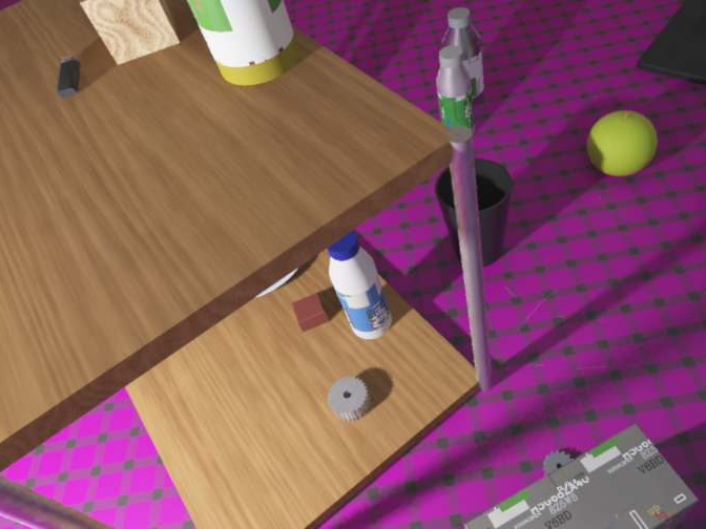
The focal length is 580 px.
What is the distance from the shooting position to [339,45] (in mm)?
1042

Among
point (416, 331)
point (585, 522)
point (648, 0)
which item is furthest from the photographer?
point (648, 0)

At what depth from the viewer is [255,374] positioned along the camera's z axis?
639mm

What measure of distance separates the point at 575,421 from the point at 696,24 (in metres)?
0.675

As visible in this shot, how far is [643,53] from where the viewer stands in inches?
32.91

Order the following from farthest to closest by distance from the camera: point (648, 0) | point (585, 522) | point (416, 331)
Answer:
point (648, 0)
point (416, 331)
point (585, 522)

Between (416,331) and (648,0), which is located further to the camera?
(648,0)

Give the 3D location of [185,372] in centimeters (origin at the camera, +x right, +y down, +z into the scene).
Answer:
(-18.6, 12.0, 66.2)

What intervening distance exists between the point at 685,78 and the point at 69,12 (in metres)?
0.769

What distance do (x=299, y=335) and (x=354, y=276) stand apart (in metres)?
0.140

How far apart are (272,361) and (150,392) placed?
0.454 ft

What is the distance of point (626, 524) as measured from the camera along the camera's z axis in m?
0.403

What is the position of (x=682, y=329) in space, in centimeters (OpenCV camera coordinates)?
(33.9, 6.7, 57.3)

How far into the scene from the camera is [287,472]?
1.845ft

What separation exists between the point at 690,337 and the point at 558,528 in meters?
0.274

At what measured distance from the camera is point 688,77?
786 mm

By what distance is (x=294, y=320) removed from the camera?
671 mm

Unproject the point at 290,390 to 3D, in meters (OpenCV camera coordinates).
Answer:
(-0.065, 0.133, 0.616)

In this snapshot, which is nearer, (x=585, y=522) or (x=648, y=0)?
(x=585, y=522)

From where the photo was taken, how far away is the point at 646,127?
0.662 meters

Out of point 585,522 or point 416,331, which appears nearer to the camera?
point 585,522

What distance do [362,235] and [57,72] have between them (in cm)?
38.3

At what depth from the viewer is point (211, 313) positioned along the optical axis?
305 mm
